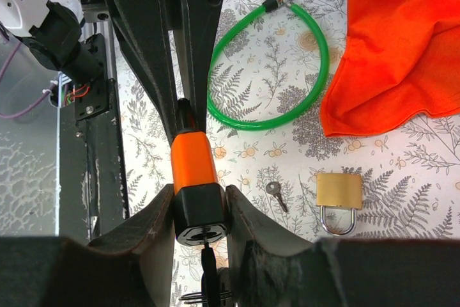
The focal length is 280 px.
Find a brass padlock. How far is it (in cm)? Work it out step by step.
Location: (338, 185)
Edge pixels: (317, 204), (361, 204)
Size in pixels = 361 - 317 = 44 px
Physical size ≈ 4.6 cm
Depth = focal length × physical size / size in pixels = 280 × 4.6 / 44 = 29.3 cm
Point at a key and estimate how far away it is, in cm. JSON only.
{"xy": [273, 188], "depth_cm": 35.4}
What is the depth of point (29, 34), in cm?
40.4
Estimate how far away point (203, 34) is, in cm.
12.0
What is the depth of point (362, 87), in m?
0.35
